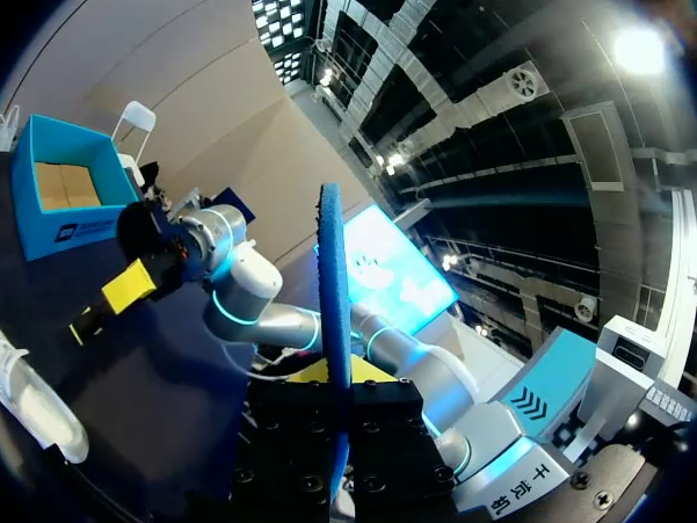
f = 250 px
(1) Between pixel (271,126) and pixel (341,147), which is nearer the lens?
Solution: Closer: pixel (271,126)
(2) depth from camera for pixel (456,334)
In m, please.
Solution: Depth: 2.45 m.
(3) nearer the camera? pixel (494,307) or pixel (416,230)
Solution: Pixel (494,307) is closer to the camera.
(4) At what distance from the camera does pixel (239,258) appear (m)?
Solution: 0.37 m or so.
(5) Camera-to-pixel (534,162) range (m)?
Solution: I'd say 3.92 m.
